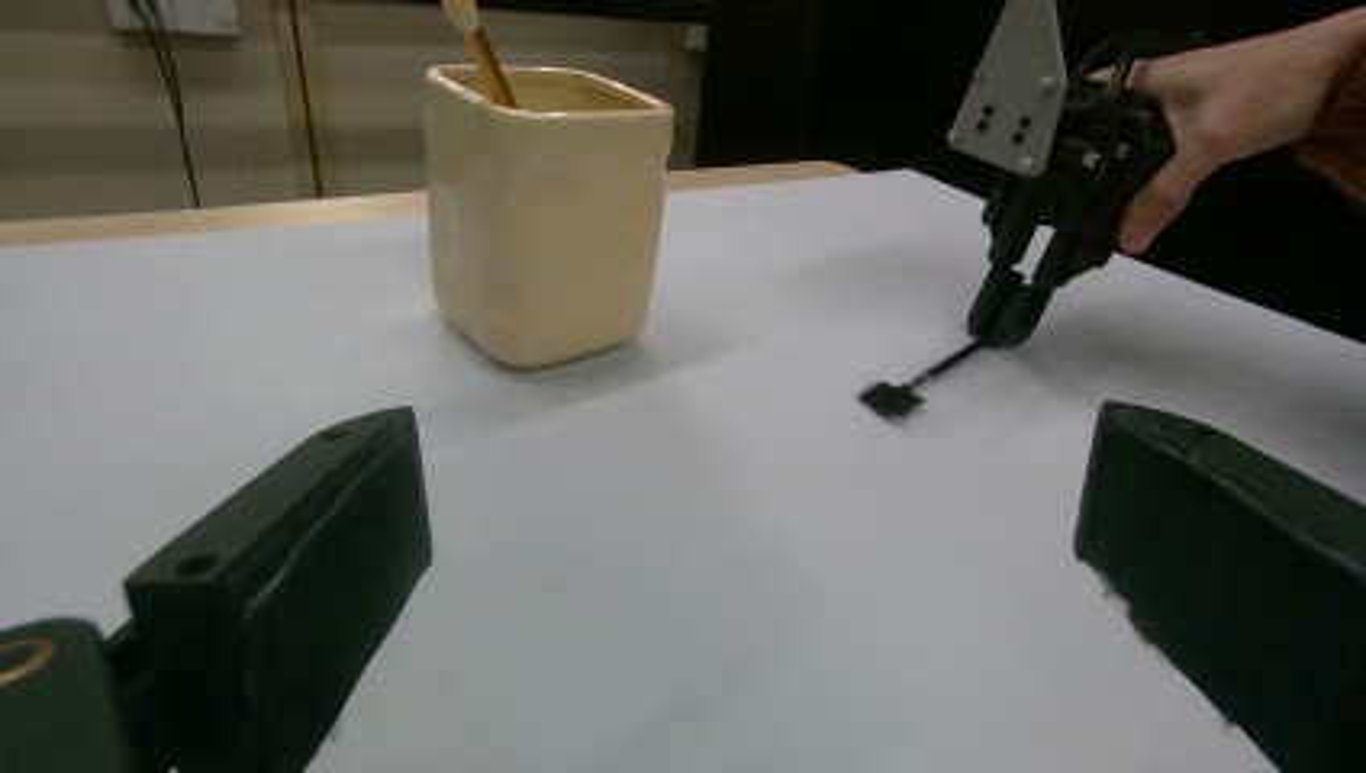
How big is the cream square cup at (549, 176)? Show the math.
Real size ≈ 13.5 cm
Opposite edges: (549, 69), (549, 362)
Size in pixels = 362 - 69 = 293 px
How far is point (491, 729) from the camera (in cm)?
17.2
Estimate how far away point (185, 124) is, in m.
1.19
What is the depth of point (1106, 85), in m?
0.32
